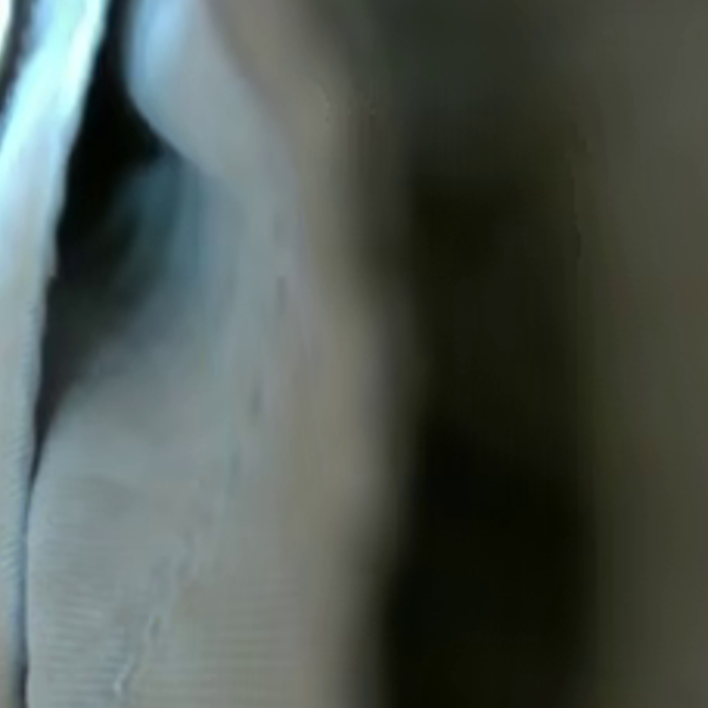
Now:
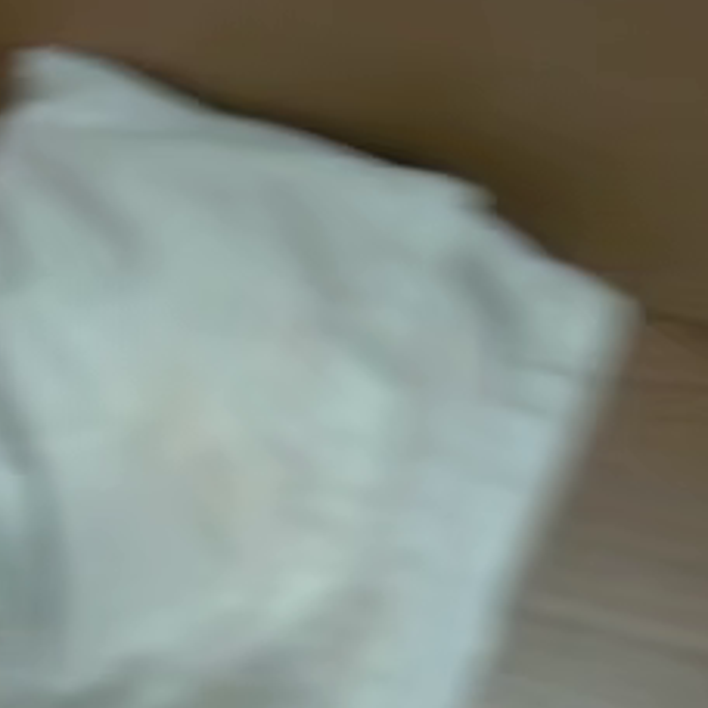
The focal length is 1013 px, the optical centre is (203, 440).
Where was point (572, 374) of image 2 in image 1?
out of view
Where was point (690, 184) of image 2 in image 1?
out of view
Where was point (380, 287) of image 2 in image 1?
out of view
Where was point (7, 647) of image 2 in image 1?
out of view
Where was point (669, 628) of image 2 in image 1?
out of view
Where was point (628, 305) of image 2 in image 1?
out of view
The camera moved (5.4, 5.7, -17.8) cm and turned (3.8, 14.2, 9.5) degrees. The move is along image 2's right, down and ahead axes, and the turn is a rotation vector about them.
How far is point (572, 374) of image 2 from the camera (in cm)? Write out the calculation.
In image 1: out of view, so can't triangulate
Depth ≈ 40.0 cm
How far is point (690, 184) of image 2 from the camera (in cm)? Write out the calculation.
In image 1: out of view, so can't triangulate
Depth ≈ 40.0 cm
